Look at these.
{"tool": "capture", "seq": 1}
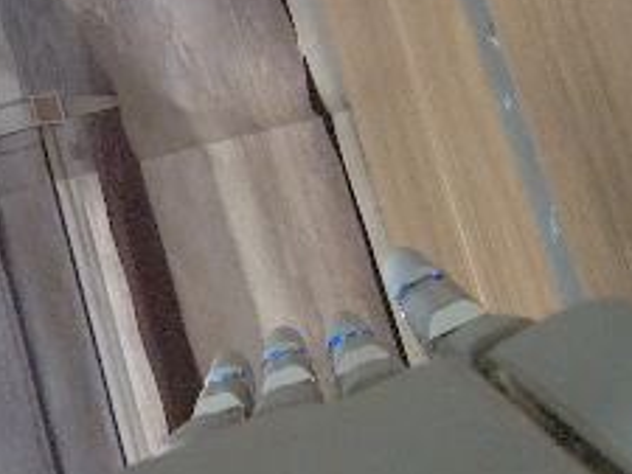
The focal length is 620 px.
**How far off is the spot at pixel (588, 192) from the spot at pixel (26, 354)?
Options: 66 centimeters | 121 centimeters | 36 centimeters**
36 centimeters

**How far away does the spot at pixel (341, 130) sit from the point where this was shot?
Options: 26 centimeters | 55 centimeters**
55 centimeters

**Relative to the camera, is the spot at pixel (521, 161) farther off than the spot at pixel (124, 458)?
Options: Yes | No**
No

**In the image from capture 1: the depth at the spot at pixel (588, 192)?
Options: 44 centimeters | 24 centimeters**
24 centimeters

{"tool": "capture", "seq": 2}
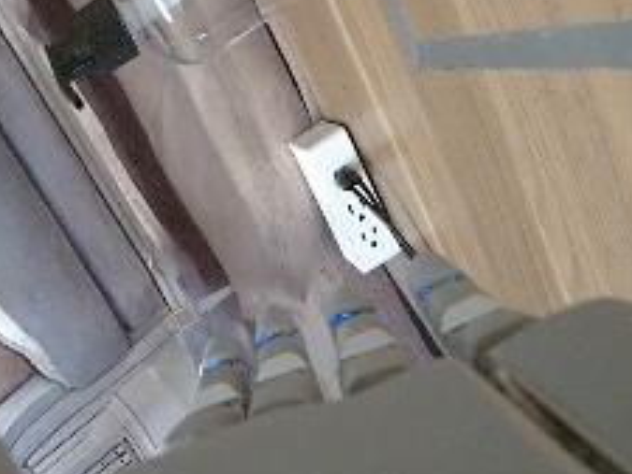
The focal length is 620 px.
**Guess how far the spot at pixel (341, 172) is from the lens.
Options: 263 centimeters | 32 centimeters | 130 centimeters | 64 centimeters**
64 centimeters

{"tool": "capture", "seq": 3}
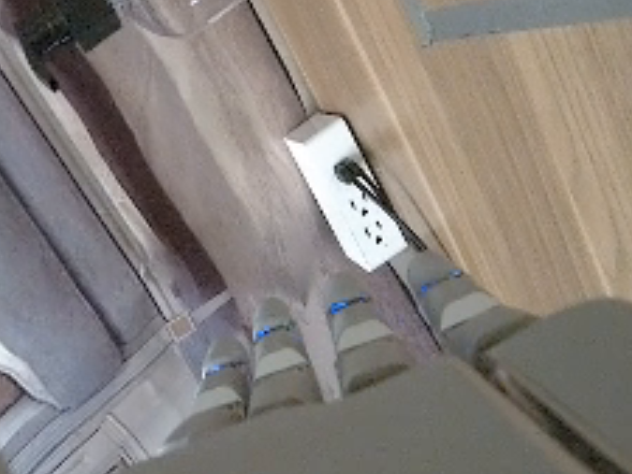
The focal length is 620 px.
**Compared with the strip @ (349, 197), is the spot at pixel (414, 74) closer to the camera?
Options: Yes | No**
Yes

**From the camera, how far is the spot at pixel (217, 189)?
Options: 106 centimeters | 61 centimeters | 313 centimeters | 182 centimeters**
61 centimeters

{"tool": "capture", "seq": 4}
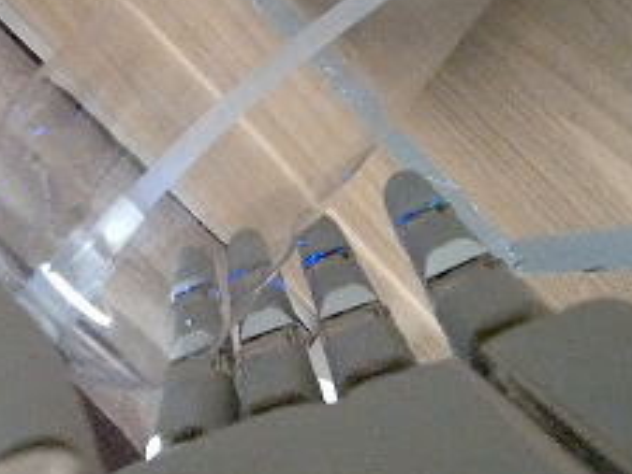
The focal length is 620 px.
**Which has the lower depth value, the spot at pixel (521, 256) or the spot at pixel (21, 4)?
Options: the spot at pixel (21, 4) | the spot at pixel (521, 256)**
the spot at pixel (521, 256)

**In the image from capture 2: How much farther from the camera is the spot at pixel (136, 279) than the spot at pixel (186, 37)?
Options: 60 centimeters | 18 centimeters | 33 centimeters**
33 centimeters

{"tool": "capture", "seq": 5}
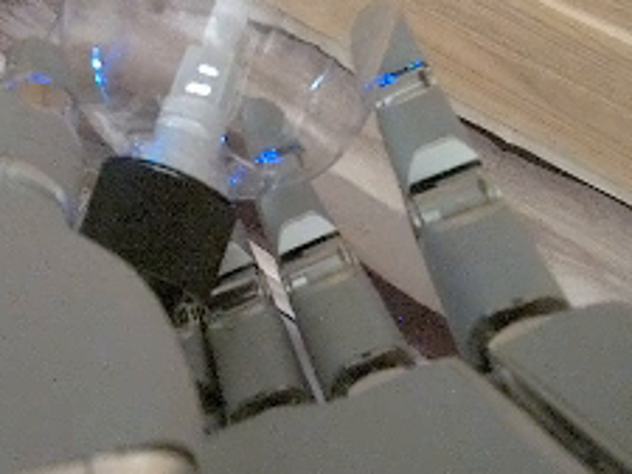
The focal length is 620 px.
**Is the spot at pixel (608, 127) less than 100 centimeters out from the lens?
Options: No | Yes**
Yes

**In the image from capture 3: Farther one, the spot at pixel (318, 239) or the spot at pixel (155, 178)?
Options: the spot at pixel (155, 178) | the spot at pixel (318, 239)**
the spot at pixel (318, 239)

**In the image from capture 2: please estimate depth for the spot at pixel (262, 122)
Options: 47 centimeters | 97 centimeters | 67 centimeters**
67 centimeters

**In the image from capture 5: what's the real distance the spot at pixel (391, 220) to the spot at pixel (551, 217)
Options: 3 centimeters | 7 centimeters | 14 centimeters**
14 centimeters

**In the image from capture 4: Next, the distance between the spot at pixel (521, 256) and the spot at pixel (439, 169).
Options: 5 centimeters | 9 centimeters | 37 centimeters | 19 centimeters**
5 centimeters

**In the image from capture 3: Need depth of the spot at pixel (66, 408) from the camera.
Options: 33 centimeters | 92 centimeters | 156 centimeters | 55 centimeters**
55 centimeters

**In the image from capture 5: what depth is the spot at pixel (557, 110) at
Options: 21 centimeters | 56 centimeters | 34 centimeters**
56 centimeters

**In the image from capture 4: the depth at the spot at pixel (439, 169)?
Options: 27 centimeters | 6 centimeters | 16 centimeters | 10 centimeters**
27 centimeters

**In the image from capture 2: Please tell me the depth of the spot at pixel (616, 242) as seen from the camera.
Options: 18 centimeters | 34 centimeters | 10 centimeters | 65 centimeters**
34 centimeters

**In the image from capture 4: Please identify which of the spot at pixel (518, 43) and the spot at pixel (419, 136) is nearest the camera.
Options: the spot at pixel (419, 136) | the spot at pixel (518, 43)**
the spot at pixel (518, 43)

